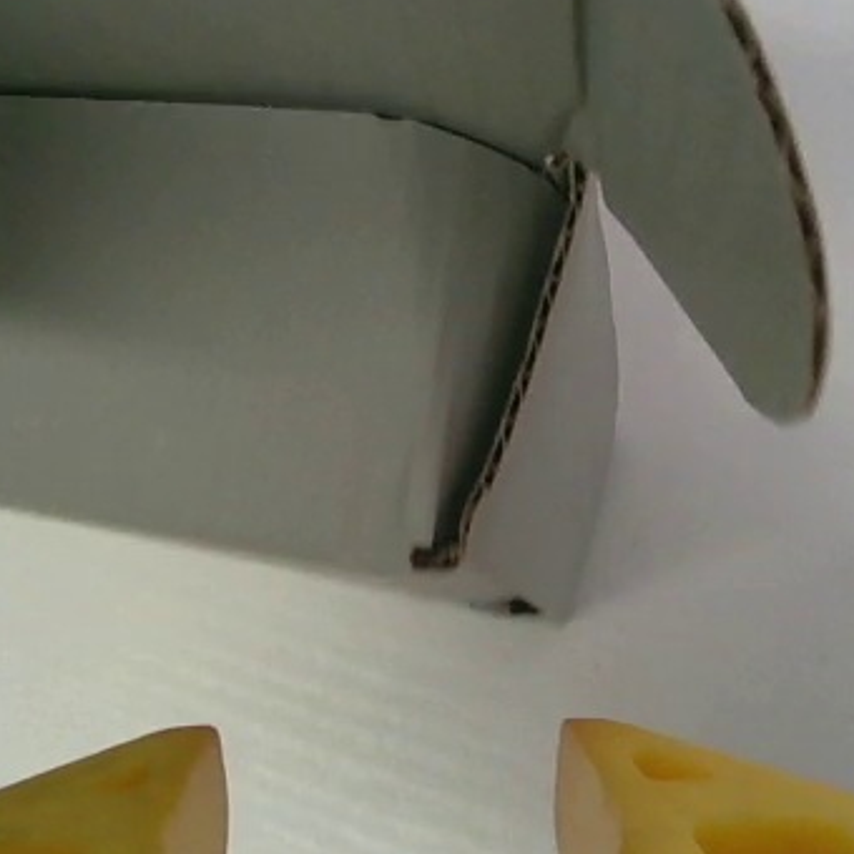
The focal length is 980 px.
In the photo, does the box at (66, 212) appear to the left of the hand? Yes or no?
Yes.
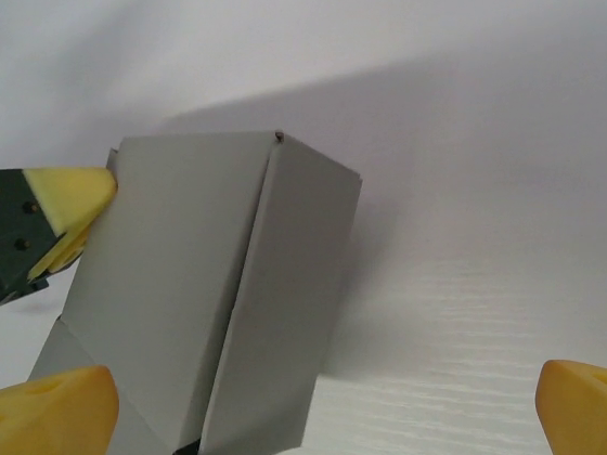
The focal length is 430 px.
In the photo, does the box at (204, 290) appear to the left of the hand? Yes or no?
Yes.
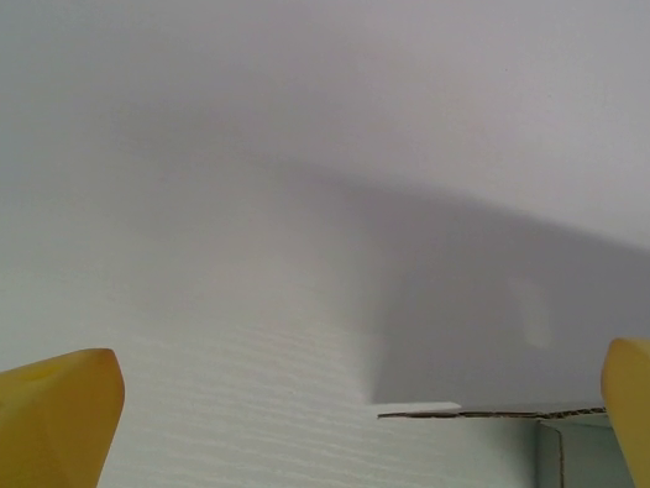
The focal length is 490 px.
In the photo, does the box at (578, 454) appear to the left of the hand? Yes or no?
No.
